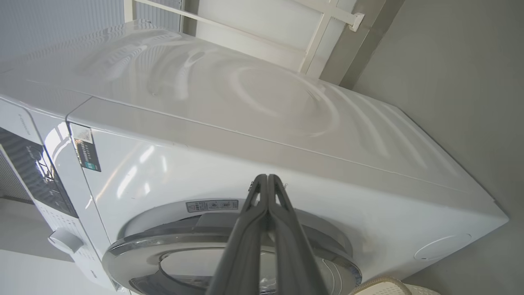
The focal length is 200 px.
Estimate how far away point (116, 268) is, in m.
0.323
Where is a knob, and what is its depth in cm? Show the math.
Position in the image: (66, 242)
Opposite edges: (52, 232), (78, 249)
Size in the image = √((78 − 52)² + (249 − 232)²) = 31 px
True size ≈ 5.3 cm
Distance = focal length × true size / size in the image = 200 × 5.3 / 31 = 34.2 cm
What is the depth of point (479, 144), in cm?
42.9
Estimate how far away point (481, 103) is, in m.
0.443
